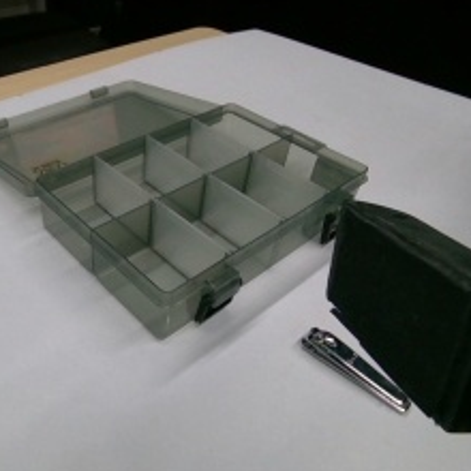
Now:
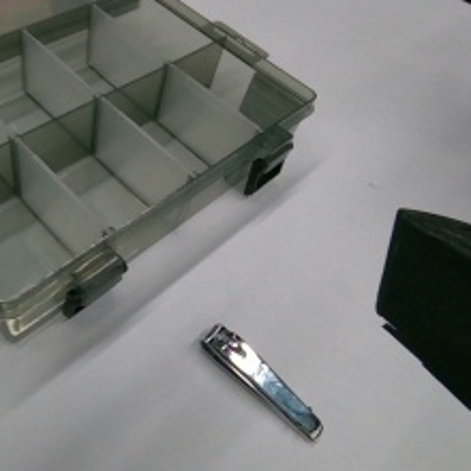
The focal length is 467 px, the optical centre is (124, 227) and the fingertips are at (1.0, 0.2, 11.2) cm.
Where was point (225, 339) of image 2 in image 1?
[321, 336]
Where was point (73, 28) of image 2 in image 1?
[178, 135]
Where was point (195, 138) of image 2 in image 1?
[277, 205]
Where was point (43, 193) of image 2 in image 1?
[174, 239]
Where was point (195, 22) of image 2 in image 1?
[267, 126]
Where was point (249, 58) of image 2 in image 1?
[312, 148]
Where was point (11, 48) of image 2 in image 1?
[137, 149]
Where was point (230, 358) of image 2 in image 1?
[327, 349]
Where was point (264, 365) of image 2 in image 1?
[354, 353]
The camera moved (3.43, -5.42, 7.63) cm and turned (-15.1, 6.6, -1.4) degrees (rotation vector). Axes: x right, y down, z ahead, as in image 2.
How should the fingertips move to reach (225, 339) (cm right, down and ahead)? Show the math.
In image 1: (321, 336)
Lens distortion: small
Without the rotation = (321, 336) rotated by (15.1, -6.6, 1.4) degrees = (255, 213)
Shift in y = 213 - 339 = -126 px
Pixels from centre = 213 - 227 = -14 px
Depth = (focal length · move down - pixels from centre · move ahead) / shift = (467 · (-5.42) - (-14) · 7.63) / (-126) = (-2531.14 - (-106.82)) / (-126) = -2424.32 / (-126) = 19.2 cm
Right of the camera = (x - centre x) · depth / focal length = (225 - 124) · 19.2 / 467 = 4.2 cm
Down from the camera = (y - centre y) · depth / focal length = (339 - 227) · 19.2 / 467 = 4.6 cm
Offset = (right, down, depth) - fingertips = (4.2, 4.6, 19.2) - (1.0, 0.2, 11.2) = (3.2, 4.4, 8.0) cm
Between the fingers? no
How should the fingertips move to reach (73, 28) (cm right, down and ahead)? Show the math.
In image 1: (178, 135)
Lens distortion: small
Without the rotation = (178, 135) rotated by (15.1, -6.6, 1.4) degrees = (130, -1)
Shift in x = 130 - 73 = 57 px
Pixels from centre = 130 - 124 = 6 px
Depth = (focal length · move right - pixels from centre · move ahead) / shift = (467 · 3.43 - 6 · 7.63) / 57 = (1601.81 - 45.78) / 57 = 1556.03 / 57 = 27.3 cm
Right of the camera = (x - centre x) · depth / focal length = (73 - 124) · 27.3 / 467 = -3.0 cm
Down from the camera = (y - centre y) · depth / focal length = (28 - 227) · 27.3 / 467 = -11.6 cm
Offset = (right, down, depth) - fingertips = (-3.0, -11.6, 27.3) - (1.0, 0.2, 11.2) = (-4.0, -11.8, 16.1) cm
Between the fingers? no
